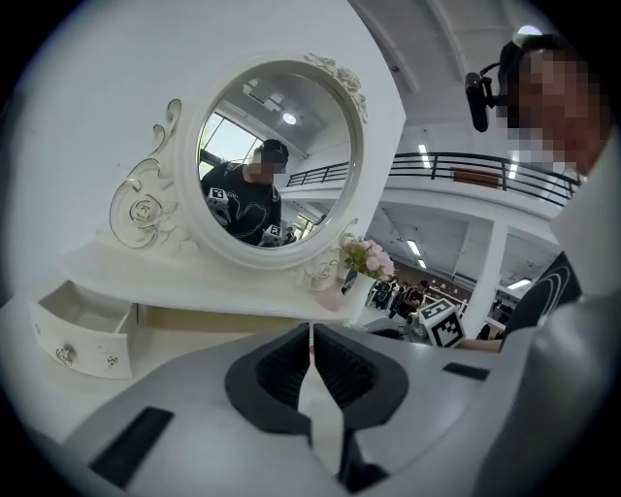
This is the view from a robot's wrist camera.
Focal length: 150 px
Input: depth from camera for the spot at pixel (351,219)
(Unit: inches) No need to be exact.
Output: 20
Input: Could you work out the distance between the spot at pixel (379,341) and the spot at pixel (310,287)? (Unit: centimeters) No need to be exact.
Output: 43
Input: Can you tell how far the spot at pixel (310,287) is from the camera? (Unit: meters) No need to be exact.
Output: 0.49
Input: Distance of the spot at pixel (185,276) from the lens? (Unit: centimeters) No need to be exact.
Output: 26
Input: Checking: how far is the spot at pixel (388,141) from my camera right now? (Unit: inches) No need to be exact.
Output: 23
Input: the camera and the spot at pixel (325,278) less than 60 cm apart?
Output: Yes.
